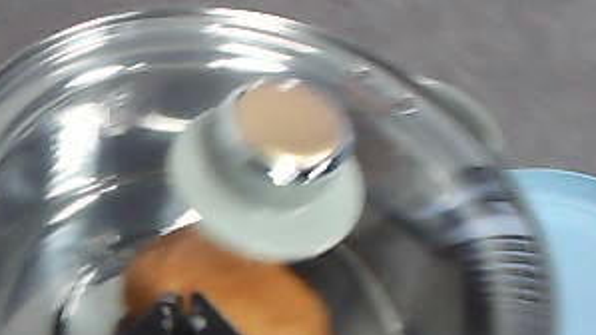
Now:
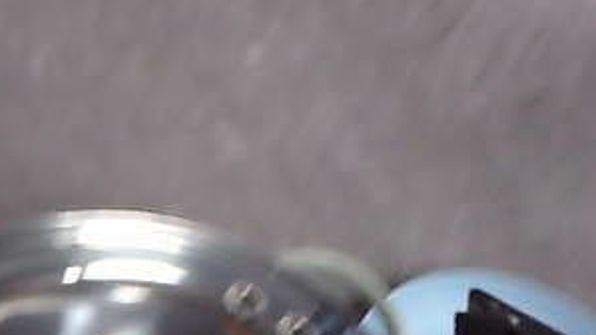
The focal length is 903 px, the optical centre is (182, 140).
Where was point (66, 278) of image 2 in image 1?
[209, 63]
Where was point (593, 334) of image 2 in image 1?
out of view
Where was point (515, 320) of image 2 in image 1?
on the gripper
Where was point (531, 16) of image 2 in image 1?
out of view
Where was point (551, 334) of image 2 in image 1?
on the gripper
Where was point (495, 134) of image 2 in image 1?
out of view
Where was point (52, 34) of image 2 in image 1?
out of view
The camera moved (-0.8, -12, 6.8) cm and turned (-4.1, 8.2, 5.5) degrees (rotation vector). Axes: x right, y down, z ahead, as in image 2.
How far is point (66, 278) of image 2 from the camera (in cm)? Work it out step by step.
In image 1: (209, 63)
Lens distortion: small
With the camera's turn undone = (209, 63) rotated by (4.1, -8.2, -5.5) degrees = (68, 1)
Disparity in y = 1 − 278 = -277 px
Pixels from centre = 1 − 140 = -139 px
Depth = (focal length × move down − pixels from centre × move ahead) / disparity = (903 × (-12) − (-139) × 6.8) / (-277) = (-10836 − (-945.2)) / (-277) = -9890.8 / (-277) = 35.7 cm
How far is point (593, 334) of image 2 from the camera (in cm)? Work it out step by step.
In image 1: out of view, so can't triangulate
Estimated depth ≈ 53.4 cm
